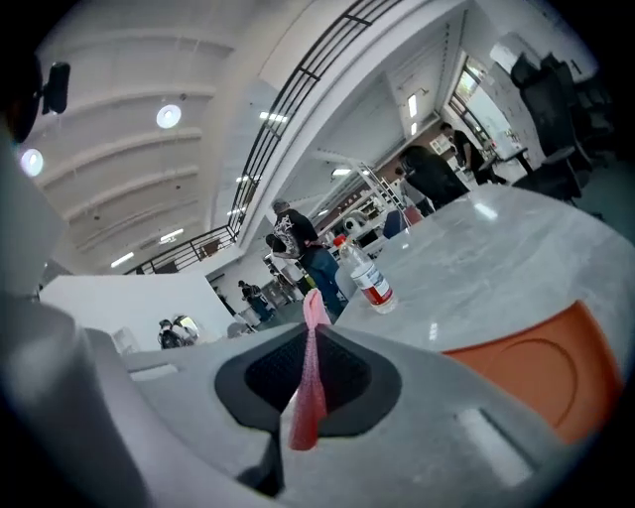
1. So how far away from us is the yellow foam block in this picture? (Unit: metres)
Not in frame.
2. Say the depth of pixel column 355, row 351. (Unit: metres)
0.07 metres.
